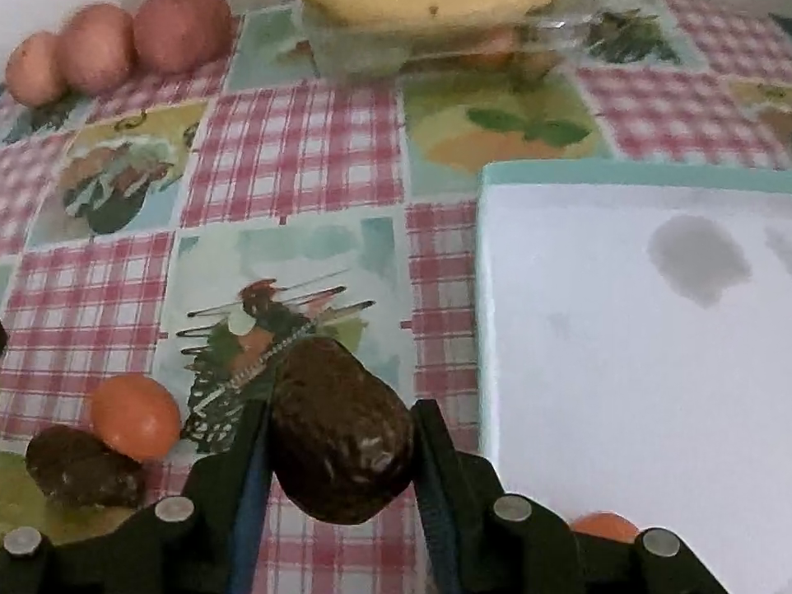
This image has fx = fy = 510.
From the camera's view, which way should the orange fruit at (134, 412) be slid if it is meant to get closer to the dark fruit at (340, 431) sideways: left or right? Return JSON. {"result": "right"}
Tap the orange fruit at (134, 412) on its side nearest the dark fruit at (340, 431). Does it scoot right or left as the camera sees it? Return JSON. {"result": "left"}
